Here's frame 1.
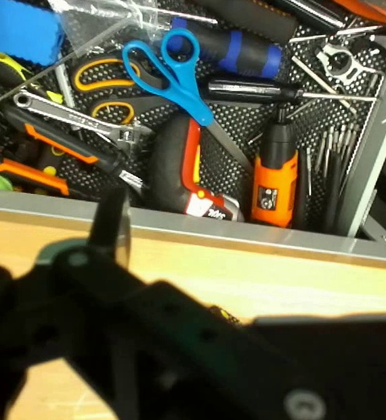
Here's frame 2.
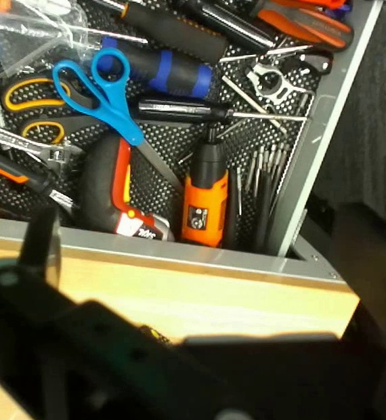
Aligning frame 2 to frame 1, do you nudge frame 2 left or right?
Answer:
right
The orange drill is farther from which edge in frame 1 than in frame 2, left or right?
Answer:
left
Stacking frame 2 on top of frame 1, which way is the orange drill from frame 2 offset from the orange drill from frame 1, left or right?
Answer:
left
